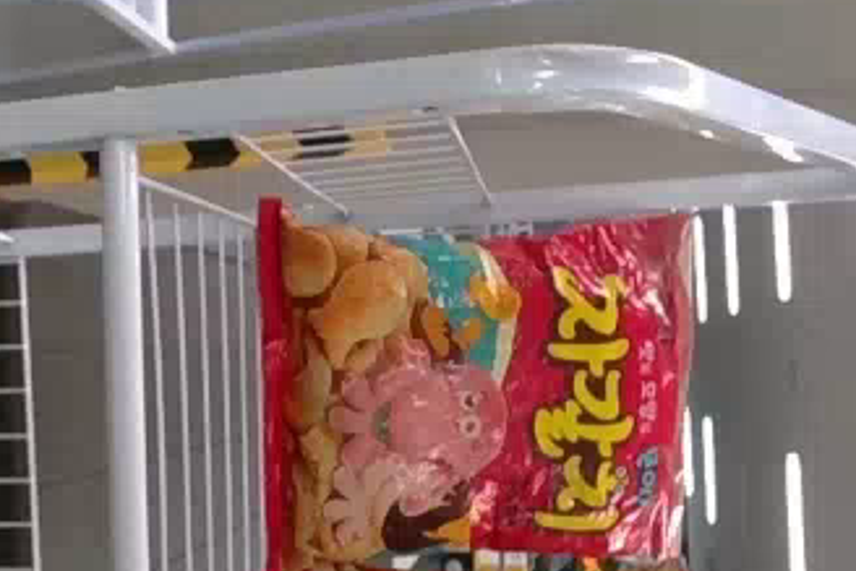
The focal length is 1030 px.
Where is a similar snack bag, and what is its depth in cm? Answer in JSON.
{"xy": [476, 392], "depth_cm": 45.3}
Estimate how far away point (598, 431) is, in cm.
47.0
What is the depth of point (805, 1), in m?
1.44
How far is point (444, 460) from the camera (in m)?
0.45
